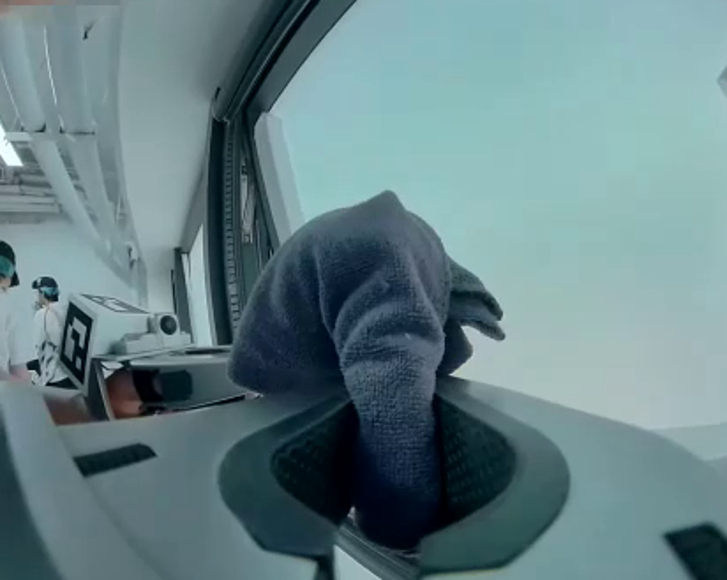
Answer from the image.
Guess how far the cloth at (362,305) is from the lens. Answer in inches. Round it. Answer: Roughly 4 in.
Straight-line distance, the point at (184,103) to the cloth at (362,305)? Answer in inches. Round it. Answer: Somewhere around 29 in.
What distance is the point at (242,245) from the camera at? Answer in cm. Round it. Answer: Approximately 51 cm.
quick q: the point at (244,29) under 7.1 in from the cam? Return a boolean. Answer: False
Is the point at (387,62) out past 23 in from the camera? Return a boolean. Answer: False
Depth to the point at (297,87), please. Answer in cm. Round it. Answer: I'd say 46 cm.
